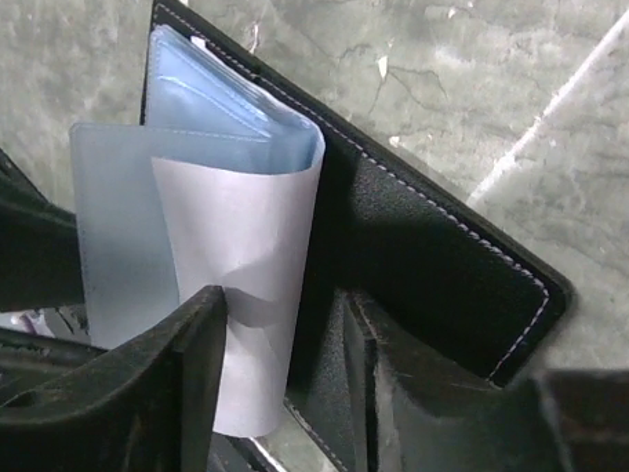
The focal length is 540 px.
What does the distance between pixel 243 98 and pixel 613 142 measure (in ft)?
0.31

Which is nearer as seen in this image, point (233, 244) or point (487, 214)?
point (487, 214)

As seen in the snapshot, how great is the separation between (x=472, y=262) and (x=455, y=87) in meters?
0.04

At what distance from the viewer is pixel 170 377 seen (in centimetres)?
9.0

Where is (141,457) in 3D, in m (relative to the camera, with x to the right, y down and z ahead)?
(-0.023, 0.030, 0.073)

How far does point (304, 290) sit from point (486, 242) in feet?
0.22

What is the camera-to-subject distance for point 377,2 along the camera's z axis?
12.3cm

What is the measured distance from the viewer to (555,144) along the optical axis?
103mm

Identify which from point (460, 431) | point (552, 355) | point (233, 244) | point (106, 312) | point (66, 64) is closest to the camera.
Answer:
point (460, 431)

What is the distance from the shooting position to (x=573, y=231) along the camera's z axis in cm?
10.6

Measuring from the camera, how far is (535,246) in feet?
0.37

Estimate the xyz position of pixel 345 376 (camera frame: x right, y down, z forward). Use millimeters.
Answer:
(9, 43, 167)

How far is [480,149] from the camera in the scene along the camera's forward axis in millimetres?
115

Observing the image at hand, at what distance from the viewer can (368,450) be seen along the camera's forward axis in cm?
9.1

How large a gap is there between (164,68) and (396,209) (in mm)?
88

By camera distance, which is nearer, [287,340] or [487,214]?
[487,214]

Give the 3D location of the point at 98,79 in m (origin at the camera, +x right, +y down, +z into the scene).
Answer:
(-0.097, -0.070, 0.241)

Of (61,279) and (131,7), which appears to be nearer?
(61,279)

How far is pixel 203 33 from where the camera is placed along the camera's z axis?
0.17 metres

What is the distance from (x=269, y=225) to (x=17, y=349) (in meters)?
0.07

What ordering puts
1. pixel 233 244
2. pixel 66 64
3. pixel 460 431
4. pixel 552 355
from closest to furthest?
pixel 460 431, pixel 552 355, pixel 233 244, pixel 66 64

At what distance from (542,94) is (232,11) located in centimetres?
9.8

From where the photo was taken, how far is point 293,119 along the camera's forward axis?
14.7 cm
